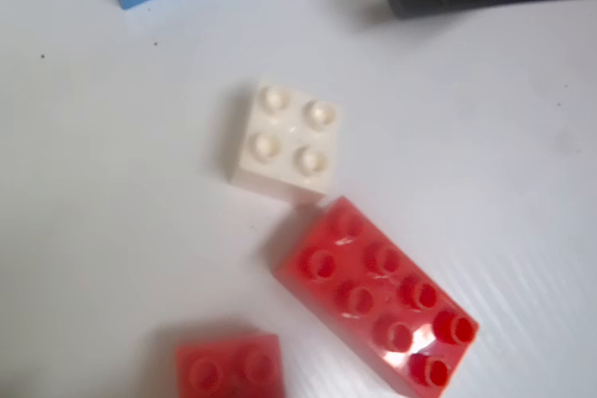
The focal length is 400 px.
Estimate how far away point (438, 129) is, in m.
0.166
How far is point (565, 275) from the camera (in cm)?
16.7
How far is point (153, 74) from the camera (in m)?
0.147
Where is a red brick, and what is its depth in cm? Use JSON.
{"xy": [375, 299], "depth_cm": 12.5}
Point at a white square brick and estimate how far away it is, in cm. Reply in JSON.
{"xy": [285, 138], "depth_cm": 13.2}
